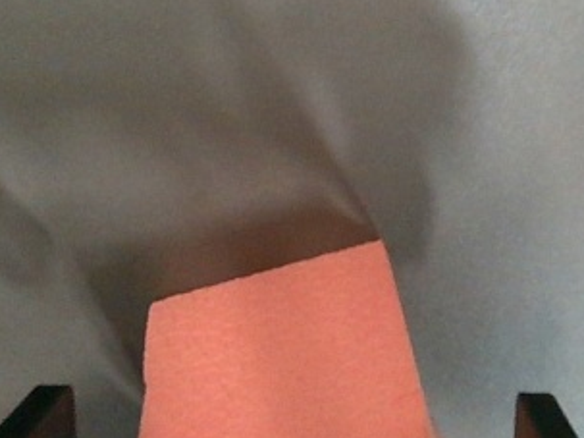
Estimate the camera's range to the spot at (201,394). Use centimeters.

~15.3 cm

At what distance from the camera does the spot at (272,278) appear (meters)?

~0.179 m

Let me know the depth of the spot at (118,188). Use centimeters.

~16.8 cm

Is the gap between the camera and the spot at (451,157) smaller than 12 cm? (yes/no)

no

